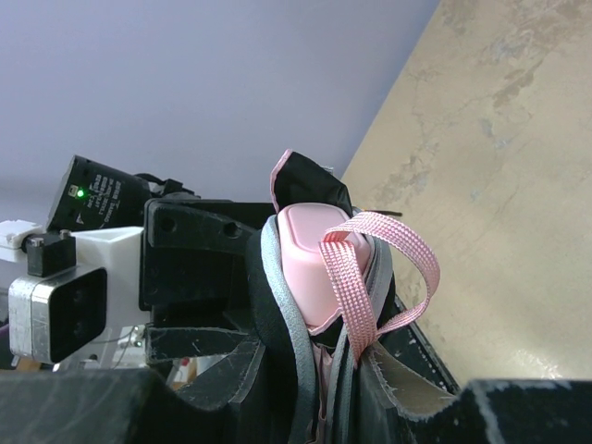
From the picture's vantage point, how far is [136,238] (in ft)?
0.759

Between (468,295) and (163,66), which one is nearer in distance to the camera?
(468,295)

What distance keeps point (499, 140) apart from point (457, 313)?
224 millimetres

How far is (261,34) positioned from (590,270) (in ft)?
1.964

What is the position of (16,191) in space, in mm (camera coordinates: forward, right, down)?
(748, -503, -55)

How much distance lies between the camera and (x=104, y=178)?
28.1 cm

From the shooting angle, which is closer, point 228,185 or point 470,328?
point 470,328

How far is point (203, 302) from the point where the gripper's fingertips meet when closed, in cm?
12.0

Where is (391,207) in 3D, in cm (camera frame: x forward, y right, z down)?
(65.4, 15.8, -2.3)

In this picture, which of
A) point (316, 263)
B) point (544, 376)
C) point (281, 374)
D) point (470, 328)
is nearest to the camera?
point (281, 374)

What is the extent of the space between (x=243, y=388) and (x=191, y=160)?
740mm

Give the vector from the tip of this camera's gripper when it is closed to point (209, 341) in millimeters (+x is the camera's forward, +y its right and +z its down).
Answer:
(88, -56, 31)

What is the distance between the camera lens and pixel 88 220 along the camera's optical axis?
0.271 metres

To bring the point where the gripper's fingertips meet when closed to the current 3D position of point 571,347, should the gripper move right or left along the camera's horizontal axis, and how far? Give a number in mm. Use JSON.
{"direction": "right", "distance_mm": 245}

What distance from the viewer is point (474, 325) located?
44.9 centimetres

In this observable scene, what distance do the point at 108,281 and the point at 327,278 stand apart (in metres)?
0.156

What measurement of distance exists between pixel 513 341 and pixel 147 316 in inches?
14.05

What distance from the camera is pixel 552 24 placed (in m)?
0.467

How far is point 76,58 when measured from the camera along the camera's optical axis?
66.0 cm

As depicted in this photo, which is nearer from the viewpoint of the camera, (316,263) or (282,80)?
(316,263)

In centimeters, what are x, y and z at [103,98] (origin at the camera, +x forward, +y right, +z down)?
(69.6, -32.4, -20.8)

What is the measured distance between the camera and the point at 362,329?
0.106 m

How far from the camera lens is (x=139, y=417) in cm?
3.2

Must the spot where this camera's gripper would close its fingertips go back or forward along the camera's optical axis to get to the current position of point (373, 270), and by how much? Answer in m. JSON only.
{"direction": "back", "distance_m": 0.019}

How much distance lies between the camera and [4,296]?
1070mm

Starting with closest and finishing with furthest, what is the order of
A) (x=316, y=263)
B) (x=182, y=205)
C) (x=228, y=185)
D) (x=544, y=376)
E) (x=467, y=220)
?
(x=316, y=263), (x=182, y=205), (x=544, y=376), (x=467, y=220), (x=228, y=185)

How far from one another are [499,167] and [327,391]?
0.455 meters
